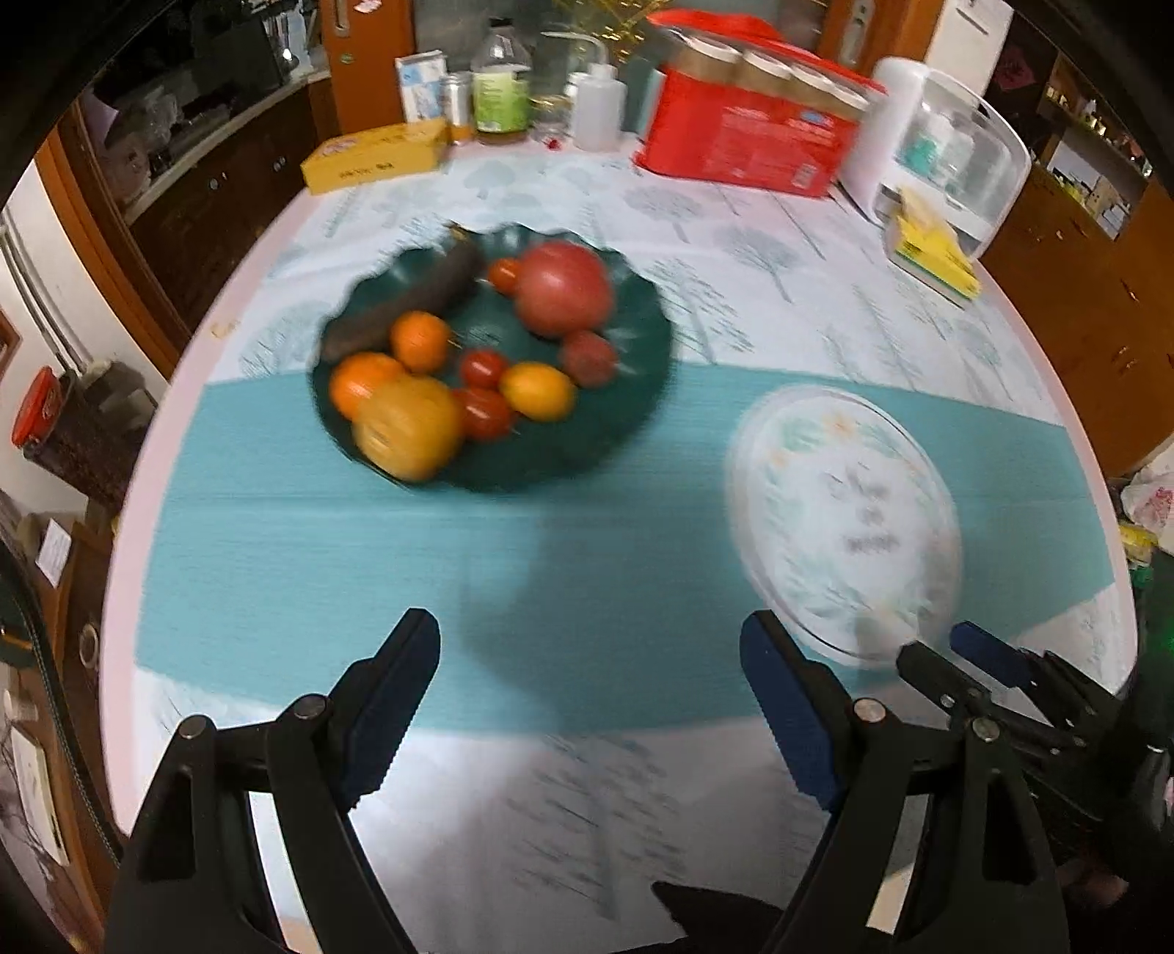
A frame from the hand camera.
For the shortest reach from an image edge to the big yellow-orange fruit at (408, 437), should the arm enter from the left or right edge?
left
After a horizontal flip of the image, would the red package sit on the right side of the small yellow fruit at (538, 391)?
no
With the gripper at the image centre, which of its sides is more likely to bump the big yellow-orange fruit at (408, 437), right or left?
left
Suppose you tipped the photo onto its side so its top edge faced right. Which of the red package or the red apple would sit nearer the left edge?
the red apple
As the camera sees it, on which side, right or left, is the dark banana free to be touched without a sideways swipe also catching the red package?
left
From the camera's spot, on which side of the dark banana should I tell someone to look for the small dark red fruit at (589, 358), left or right?
right
